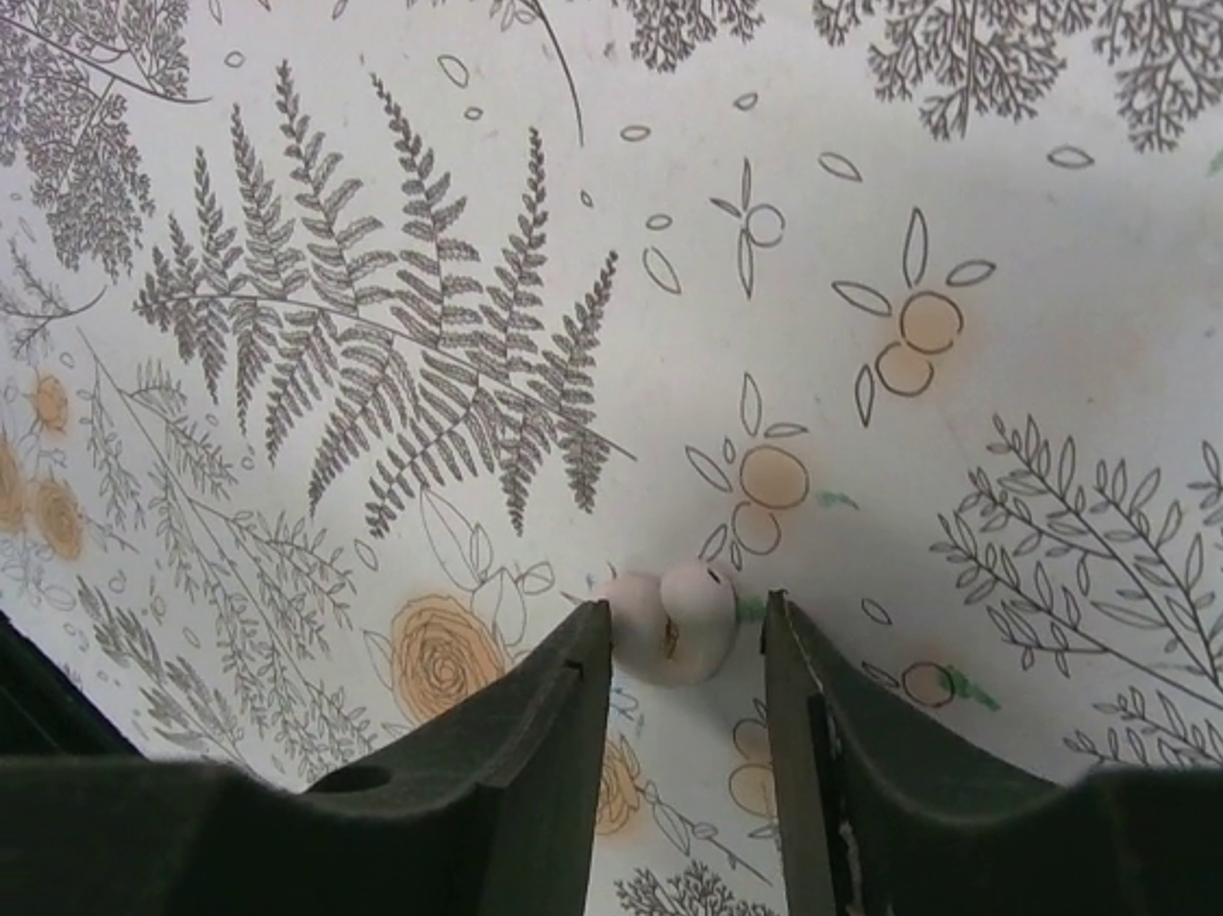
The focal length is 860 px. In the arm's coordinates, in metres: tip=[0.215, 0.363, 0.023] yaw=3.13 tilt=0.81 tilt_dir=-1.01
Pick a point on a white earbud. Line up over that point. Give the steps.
White earbud: at (675, 621)
Going straight down, the gripper lands at: (712, 608)
Gap right in the picture: about -0.008 m
Gap up in the picture: about -0.004 m
Picture right, in the arm's axes = (cos(yaw), sin(yaw)) = (cos(3.13), sin(3.13)) = (-1.000, 0.012)
Picture up, in the arm's axes = (-sin(yaw), cos(yaw)) = (-0.012, -1.000)
Move = gap right * picture right + gap up * picture up = -0.008 * (-1.000, 0.012) + (-0.004) * (-0.012, -1.000) = (0.008, 0.004) m
Target = tip + move = (0.215, 0.363) + (0.008, 0.004) = (0.223, 0.367) m
Distance to move = sqrt(0.008^2 + 0.004^2) = 0.009 m
Lined up already (within 0.02 m)? 0.009 < 0.02, so yes
